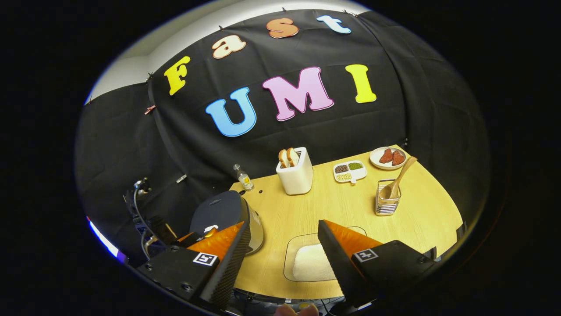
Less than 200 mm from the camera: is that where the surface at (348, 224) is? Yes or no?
no
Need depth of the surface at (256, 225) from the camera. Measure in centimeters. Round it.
approx. 42 cm
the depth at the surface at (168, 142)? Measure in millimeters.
approx. 798 mm
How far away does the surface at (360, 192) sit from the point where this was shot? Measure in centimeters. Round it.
approx. 50 cm
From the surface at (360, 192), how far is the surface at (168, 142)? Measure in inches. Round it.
approx. 49 in
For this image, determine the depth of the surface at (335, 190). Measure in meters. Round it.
approx. 0.58 m
